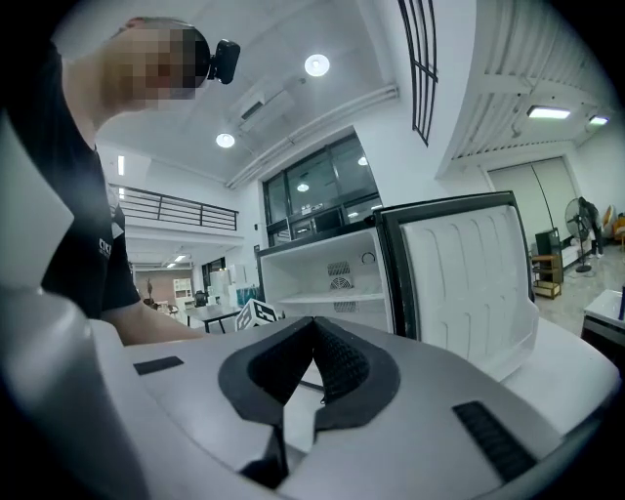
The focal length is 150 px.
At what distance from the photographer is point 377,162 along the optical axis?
294.8 cm

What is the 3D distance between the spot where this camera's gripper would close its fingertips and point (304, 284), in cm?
54.9

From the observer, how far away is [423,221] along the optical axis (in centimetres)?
24.5

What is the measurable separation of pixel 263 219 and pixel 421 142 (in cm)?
477.8

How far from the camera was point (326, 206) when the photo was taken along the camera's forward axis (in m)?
3.82

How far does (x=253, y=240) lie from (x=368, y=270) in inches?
182.80

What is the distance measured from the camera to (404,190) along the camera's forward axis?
264.9cm

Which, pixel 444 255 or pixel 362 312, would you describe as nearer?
pixel 444 255

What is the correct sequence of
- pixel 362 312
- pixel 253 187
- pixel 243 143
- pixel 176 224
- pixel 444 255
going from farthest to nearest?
1. pixel 253 187
2. pixel 243 143
3. pixel 176 224
4. pixel 362 312
5. pixel 444 255

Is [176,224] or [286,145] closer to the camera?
[176,224]

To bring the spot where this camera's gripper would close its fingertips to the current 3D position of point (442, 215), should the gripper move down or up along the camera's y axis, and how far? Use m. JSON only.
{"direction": "up", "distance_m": 0.113}

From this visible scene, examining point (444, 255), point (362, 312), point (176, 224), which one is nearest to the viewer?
point (444, 255)

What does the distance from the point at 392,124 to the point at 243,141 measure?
420.2 centimetres

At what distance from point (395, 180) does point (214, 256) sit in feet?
21.65

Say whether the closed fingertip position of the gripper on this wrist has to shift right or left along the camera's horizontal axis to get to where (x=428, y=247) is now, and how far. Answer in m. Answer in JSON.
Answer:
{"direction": "right", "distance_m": 0.222}

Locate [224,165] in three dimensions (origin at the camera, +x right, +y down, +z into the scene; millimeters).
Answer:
(-3193, -2864, 4433)

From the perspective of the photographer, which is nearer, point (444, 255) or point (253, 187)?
point (444, 255)

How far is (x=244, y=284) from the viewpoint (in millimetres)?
4576

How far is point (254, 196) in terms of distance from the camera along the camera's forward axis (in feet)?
15.60

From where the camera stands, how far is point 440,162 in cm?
185.2

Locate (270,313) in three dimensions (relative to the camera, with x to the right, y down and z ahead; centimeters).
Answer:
(-9.0, 14.2, 28.4)

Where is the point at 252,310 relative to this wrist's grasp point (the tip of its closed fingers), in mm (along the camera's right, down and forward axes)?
(-108, 68, 146)

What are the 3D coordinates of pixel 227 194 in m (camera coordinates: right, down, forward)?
(-3.256, -1.915, 4.947)

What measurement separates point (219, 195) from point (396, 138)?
5.70 meters

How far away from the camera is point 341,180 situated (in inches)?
144.72

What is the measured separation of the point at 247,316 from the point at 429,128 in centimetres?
362.3

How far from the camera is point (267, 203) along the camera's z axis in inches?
190.25
